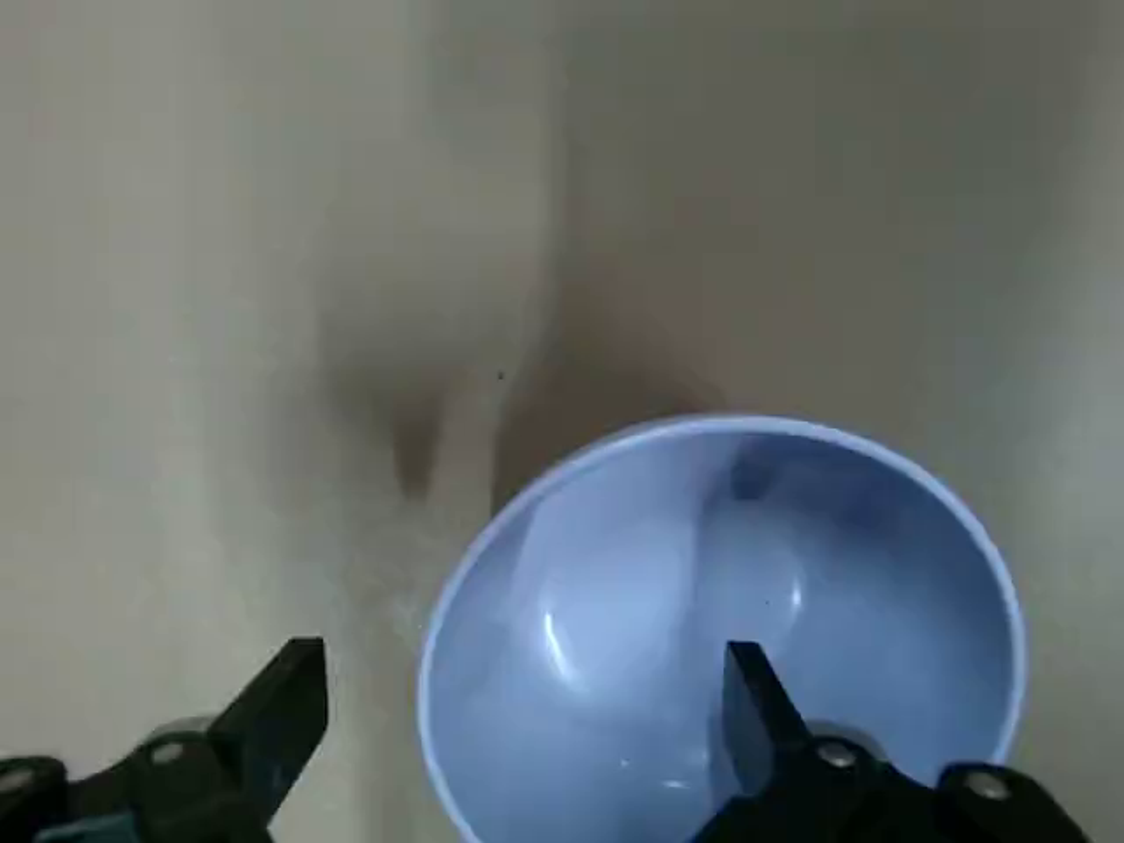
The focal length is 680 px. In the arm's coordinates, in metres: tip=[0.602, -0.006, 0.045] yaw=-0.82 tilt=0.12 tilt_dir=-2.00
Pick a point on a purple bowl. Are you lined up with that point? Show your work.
Purple bowl: at (599, 561)
Going straight down, the gripper lands at: (531, 593)
Gap right in the image ≈ 0.018 m
Gap up in the image ≈ 0.006 m
Image right, in the arm's axes = (cos(yaw), sin(yaw)) = (cos(-0.82), sin(-0.82)) = (0.682, -0.731)
Image up, in the arm's axes = (-sin(yaw), cos(yaw)) = (0.731, 0.682)
Move = gap right × image right + gap up × image up = 0.018 × (0.682, -0.731) + 0.006 × (0.731, 0.682) = (0.017, -0.009) m
New position = tip + move = (0.602, -0.006) + (0.017, -0.009) = (0.619, -0.015) m
Length of the move = √(0.017² + (-0.009)²) = 0.019 m
Lined up (within 0.02 m)? 0.019 < 0.02, so yes
